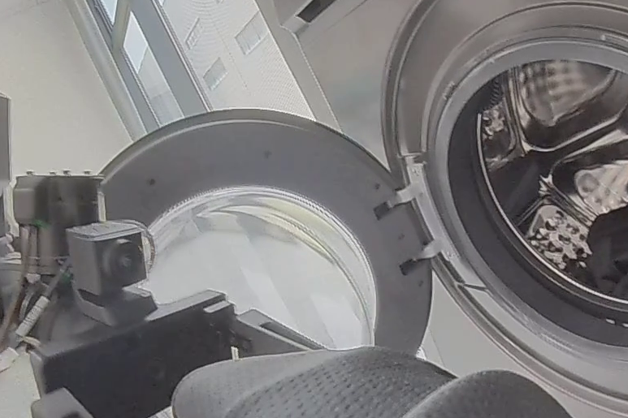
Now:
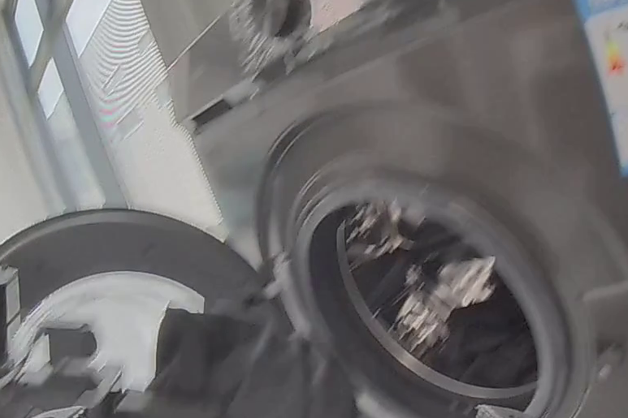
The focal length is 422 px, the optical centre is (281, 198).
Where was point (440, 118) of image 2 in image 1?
out of view
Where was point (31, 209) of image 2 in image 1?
hidden
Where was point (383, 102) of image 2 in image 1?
out of view
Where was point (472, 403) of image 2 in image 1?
out of view
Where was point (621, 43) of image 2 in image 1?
out of view
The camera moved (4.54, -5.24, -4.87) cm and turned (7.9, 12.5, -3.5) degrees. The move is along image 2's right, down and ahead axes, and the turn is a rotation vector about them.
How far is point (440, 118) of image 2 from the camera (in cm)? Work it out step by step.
Match in image 1: out of view, so can't triangulate
Estimated depth ~ 28.6 cm
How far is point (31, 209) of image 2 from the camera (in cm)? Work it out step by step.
Match in image 1: hidden, so can't triangulate
Estimated depth ~ 359.2 cm
